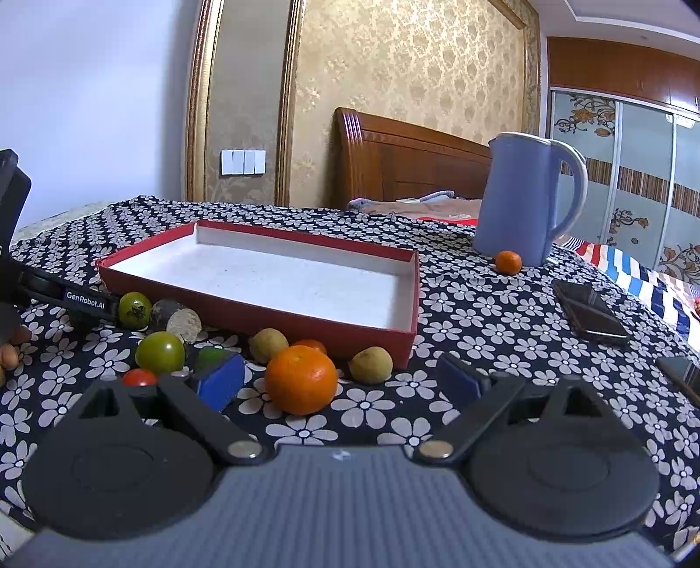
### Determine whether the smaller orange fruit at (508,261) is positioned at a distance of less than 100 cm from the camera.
yes

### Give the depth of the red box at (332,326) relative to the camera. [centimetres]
22.9 cm

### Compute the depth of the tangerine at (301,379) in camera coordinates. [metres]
0.174 m

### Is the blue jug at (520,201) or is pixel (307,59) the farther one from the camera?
pixel (307,59)

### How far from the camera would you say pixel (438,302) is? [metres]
0.342 m

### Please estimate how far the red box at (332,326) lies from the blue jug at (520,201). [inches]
17.5 in

